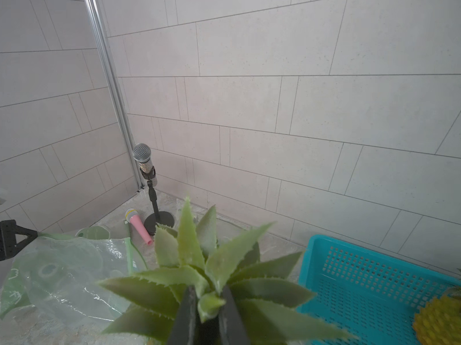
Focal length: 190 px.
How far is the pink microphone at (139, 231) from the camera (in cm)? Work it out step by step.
True size ~ 16.0 cm
Edges: (128, 209), (147, 245)
Apparent size = sqrt((147 - 128)**2 + (245 - 209)**2) = 41 px
Depth = focal length * true size / apparent size = 190 * 16.0 / 41 = 74.1 cm
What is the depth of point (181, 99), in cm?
64.3
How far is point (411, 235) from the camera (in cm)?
46.4
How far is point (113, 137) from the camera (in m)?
0.849
